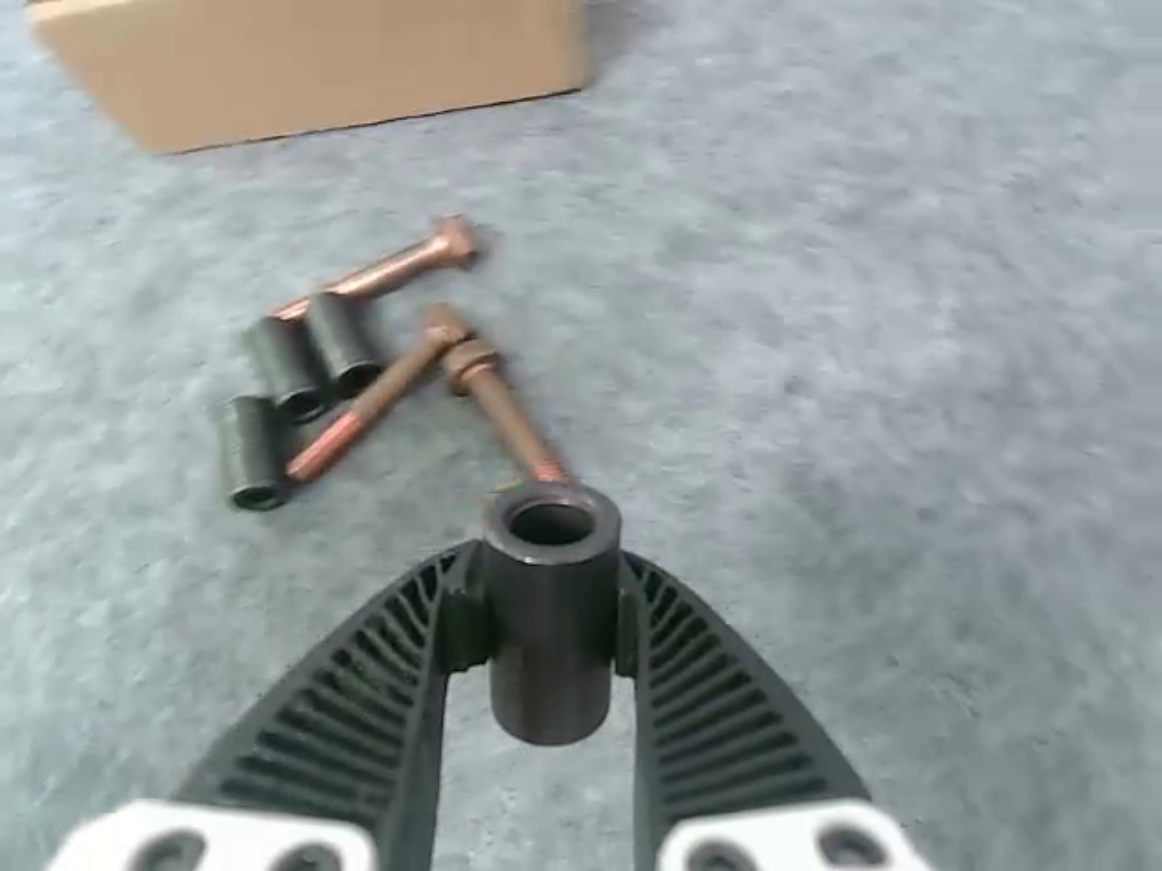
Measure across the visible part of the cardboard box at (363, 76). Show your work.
True size ≈ 18.7 cm
Endpoints: (77, 76), (585, 76)
Apparent size = 585 - 77 = 508 px
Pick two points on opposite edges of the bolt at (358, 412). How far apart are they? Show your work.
True size ≈ 7.3 cm
Endpoints: (292, 479), (456, 314)
Apparent size = √((456 - 292)² + (479 - 314)²) = 233 px
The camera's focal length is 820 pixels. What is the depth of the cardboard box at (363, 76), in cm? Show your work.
Depth = focal length · true size / apparent size = 820 · 18.7 / 508 = 30.2 cm
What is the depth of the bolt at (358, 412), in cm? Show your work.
Depth = focal length · true size / apparent size = 820 · 7.3 / 233 = 25.7 cm
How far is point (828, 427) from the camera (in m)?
0.245
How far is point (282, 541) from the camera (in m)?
0.256
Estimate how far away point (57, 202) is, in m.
0.335
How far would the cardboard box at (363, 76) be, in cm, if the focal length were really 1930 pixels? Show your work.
Depth = focal length · true size / apparent size = 1930 · 18.7 / 508 = 71.0 cm
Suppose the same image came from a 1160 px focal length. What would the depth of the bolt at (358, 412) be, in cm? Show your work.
Depth = focal length · true size / apparent size = 1160 · 7.3 / 233 = 36.3 cm
